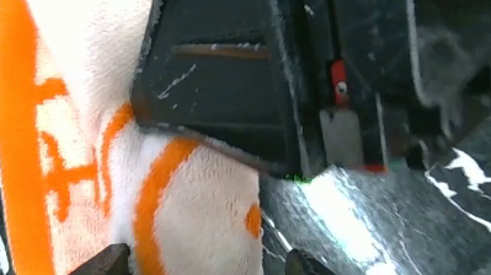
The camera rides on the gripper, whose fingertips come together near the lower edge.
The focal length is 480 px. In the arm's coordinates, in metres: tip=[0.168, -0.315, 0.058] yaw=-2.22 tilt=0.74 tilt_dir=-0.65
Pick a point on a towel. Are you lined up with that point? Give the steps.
Towel: pixel (74, 7)
Spot straight below the gripper: (208, 264)
Offset right in the image: about -0.038 m
Offset up in the image: about 0.074 m
Image right, in the arm's axes = (cos(yaw), sin(yaw)) = (cos(-2.22), sin(-2.22)) = (-0.605, -0.797)
Image up, in the arm's axes = (-sin(yaw), cos(yaw)) = (0.797, -0.605)
Move = offset right * image right + offset up * image up = -0.038 * (-0.605, -0.797) + 0.074 * (0.797, -0.605) = (0.082, -0.014) m
Goal = tip + move = (0.168, -0.315) + (0.082, -0.014) = (0.250, -0.329) m
Distance to move = sqrt(0.082^2 + (-0.014)^2) = 0.083 m
Lined up (within 0.02 m)? 0.083 >= 0.02, so no
